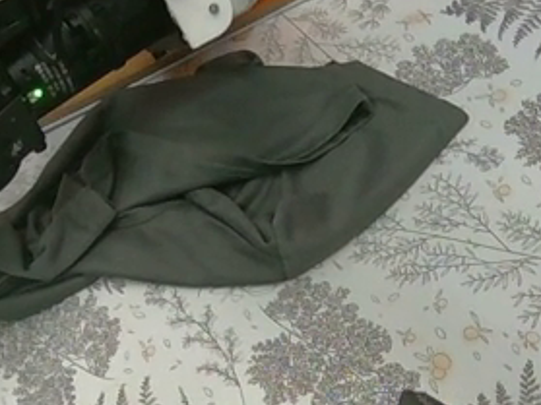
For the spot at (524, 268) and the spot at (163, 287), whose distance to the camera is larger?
The spot at (163, 287).
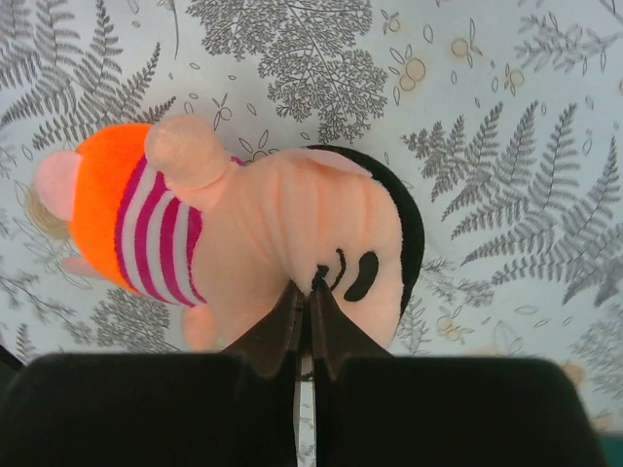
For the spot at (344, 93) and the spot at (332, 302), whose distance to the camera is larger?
The spot at (344, 93).
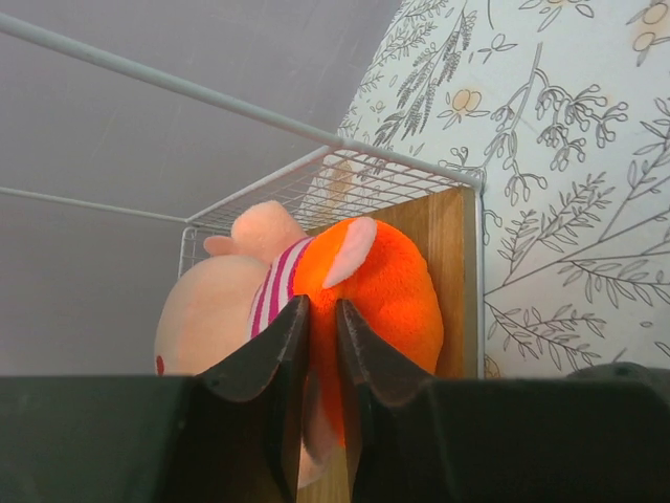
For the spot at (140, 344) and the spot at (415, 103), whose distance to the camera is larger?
The spot at (140, 344).
